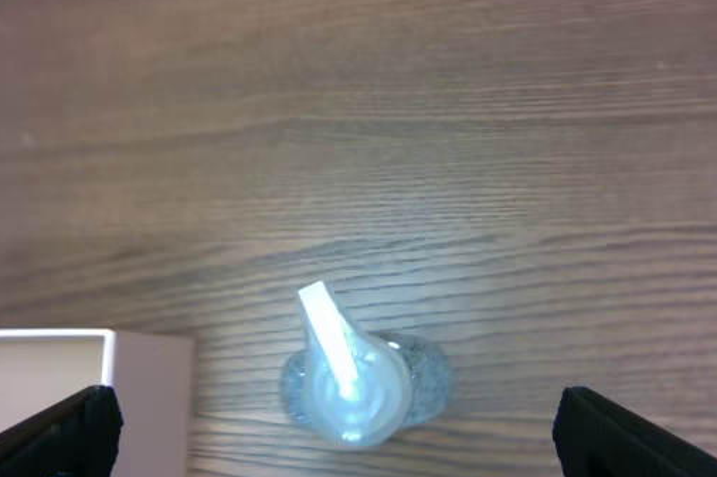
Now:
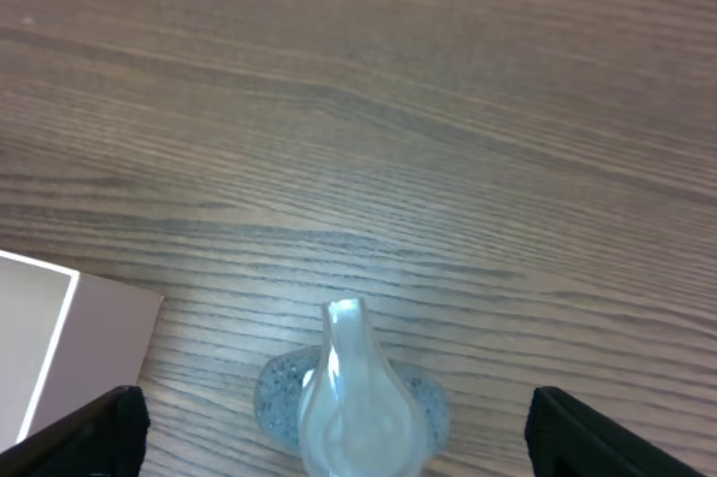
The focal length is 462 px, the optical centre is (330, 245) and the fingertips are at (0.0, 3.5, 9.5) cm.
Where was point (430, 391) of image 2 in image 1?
[429, 351]
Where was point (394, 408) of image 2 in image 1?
[372, 360]
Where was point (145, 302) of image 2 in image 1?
[178, 345]
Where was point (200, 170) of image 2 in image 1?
[198, 223]
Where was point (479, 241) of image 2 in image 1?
[459, 215]
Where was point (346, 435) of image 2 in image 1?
[337, 391]
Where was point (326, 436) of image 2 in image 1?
[324, 398]
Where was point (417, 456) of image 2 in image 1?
[402, 395]
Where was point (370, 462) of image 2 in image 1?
[362, 408]
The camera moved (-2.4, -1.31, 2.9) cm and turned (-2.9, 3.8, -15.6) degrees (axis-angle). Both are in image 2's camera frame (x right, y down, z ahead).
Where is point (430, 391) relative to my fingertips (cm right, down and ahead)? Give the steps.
Same point in image 1: (429, 351)
Lens distortion: small
With the camera's turn undone = (429, 351) rotated by (2.9, -3.8, 15.6) degrees = (369, 344)
Disparity in x = 369 − 430 = -61 px
Pixels from centre = 369 − 330 = 39 px
Depth = (focal length × move right − pixels from centre × move ahead) / disparity = (462 × (-2.4) − 39 × 2.9) / (-61) = (-1108.8 − 113.1) / (-61) = -1221.9 / (-61) = 20.0 cm
Right of the camera = (x − centre x) × depth / focal length = (430 − 330) × 20.0 / 462 = 4.3 cm
Down from the camera = (y − centre y) × depth / focal length = (391 − 245) × 20.0 / 462 = 6.3 cm
From the fingertips = (right, down, depth) − fingertips = (4.3, 6.3, 20.0) − (0.0, 3.5, 9.5) = (4.3, 2.8, 10.5) cm
Between the fingers? no
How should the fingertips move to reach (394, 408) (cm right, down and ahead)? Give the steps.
Same point in image 1: (372, 360)
Lens distortion: small
With the camera's turn undone = (372, 360) rotated by (2.9, -3.8, 15.6) degrees = (312, 338)
Disparity in x = 312 − 394 = -82 px
Pixels from centre = 312 − 330 = -18 px
Depth = (focal length × move right − pixels from centre × move ahead) / disparity = (462 × (-2.4) − (-18) × 2.9) / (-82) = (-1108.8 − (-52.2)) / (-82) = -1056.6 / (-82) = 12.9 cm
Right of the camera = (x − centre x) × depth / focal length = (394 − 330) × 12.9 / 462 = 1.8 cm
Down from the camera = (y − centre y) × depth / focal length = (408 − 245) × 12.9 / 462 = 4.6 cm
From the fingertips = (right, down, depth) − fingertips = (1.8, 4.6, 12.9) − (0.0, 3.5, 9.5) = (1.8, 1.1, 3.4) cm
Between the fingers? no
